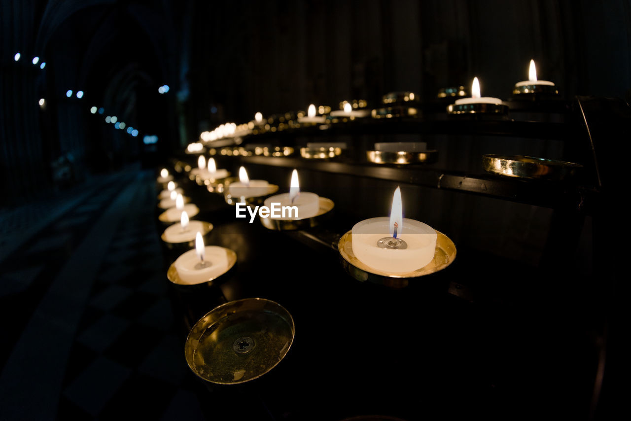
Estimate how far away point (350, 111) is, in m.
0.45
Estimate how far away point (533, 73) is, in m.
0.33
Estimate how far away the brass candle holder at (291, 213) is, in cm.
32.4
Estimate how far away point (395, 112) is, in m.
0.38
